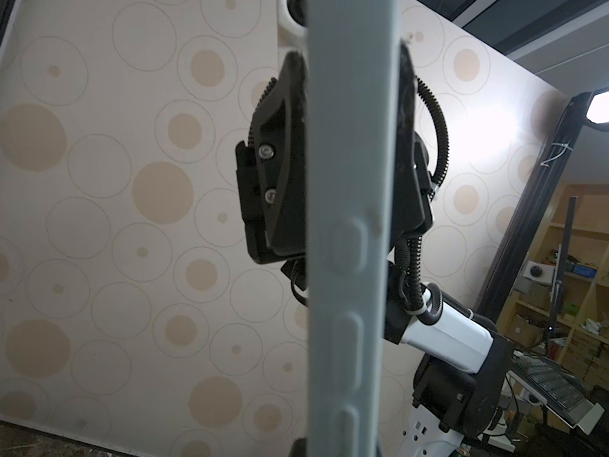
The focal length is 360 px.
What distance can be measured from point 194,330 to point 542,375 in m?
0.723

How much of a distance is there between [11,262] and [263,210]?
701 millimetres

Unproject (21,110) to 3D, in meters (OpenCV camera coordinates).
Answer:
(-0.473, -0.184, 0.663)

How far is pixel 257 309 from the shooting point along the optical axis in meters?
0.734

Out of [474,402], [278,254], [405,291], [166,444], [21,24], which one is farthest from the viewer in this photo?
[166,444]

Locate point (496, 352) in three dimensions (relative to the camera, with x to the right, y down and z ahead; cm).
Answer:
(23.3, 14.0, 41.6)

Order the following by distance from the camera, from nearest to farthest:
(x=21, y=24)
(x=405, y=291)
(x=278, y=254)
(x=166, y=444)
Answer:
(x=278, y=254), (x=405, y=291), (x=21, y=24), (x=166, y=444)

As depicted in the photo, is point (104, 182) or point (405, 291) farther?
point (104, 182)

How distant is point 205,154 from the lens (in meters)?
0.697

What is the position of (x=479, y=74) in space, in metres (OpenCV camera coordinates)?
(0.357, -0.291, 0.726)

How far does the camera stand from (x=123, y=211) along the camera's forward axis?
2.273 ft

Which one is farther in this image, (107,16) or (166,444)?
(166,444)

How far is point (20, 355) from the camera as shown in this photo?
2.293 feet

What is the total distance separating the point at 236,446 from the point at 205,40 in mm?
743

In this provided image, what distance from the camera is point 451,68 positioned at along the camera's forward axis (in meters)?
0.720

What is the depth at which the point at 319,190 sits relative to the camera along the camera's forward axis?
0.046m

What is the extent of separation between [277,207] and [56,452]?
68.7cm

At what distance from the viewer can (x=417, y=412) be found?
0.459m

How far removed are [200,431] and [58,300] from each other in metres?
0.357

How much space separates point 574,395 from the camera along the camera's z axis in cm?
75.6

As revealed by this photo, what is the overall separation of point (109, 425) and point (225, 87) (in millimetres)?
648

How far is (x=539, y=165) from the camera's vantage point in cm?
74.6
